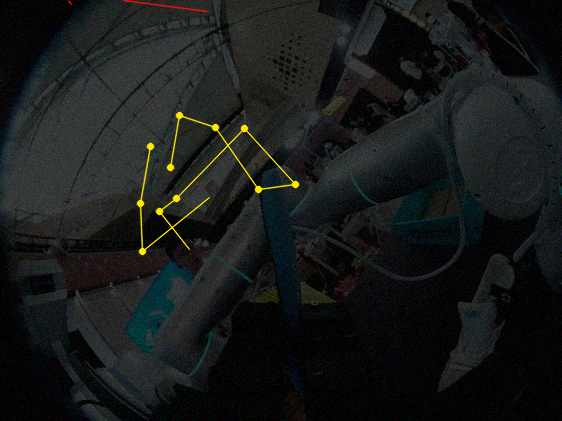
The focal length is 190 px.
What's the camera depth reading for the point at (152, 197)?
4.2 m
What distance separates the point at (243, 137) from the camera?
6.1 m
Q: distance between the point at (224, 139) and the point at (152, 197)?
3.1 m
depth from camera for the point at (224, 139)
5.7 m
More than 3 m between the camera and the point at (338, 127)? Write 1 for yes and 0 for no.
1
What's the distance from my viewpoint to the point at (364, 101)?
5.1 m
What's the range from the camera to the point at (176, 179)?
4.9 m
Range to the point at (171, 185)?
4.8 m
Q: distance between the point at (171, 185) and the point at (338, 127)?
5.9 m
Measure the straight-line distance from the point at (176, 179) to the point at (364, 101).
6.6 m
